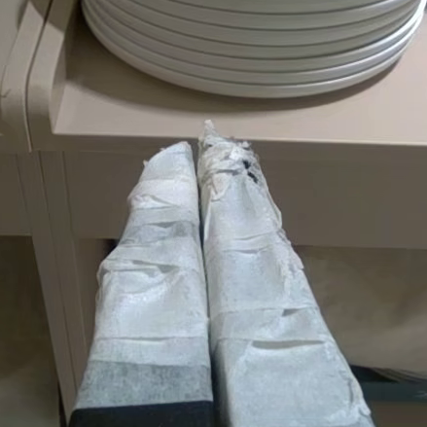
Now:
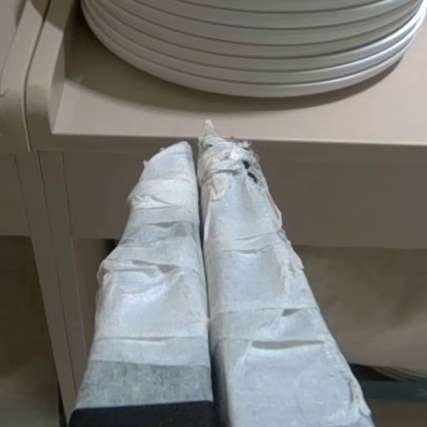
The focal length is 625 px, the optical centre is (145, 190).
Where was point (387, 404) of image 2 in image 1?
[386, 405]
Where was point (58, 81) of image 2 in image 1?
[59, 82]
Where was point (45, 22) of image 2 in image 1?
[46, 24]
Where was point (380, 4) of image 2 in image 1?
[377, 6]
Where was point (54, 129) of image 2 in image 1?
[56, 130]
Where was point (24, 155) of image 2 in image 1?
[25, 155]
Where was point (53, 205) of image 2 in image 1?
[54, 205]
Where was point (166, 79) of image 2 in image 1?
[166, 80]
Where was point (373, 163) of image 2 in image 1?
[370, 163]
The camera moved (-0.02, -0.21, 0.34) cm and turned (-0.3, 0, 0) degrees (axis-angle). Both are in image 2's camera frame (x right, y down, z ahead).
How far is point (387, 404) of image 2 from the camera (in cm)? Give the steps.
Match in image 1: (386, 405)
Lens distortion: small
Corrected for the turn = (386, 405) rotated by (0.3, 0, 0) degrees = (386, 401)
Disparity in y = 401 - 404 = -3 px, too small to triangulate
Depth ~ 73.7 cm
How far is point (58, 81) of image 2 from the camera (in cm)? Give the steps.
Match in image 1: (59, 82)
Lens distortion: small
Corrected for the turn = (59, 82) rotated by (0.3, 0, 0) degrees = (59, 79)
Disparity in y = 79 - 81 = -2 px, too small to triangulate
Depth ~ 37.1 cm
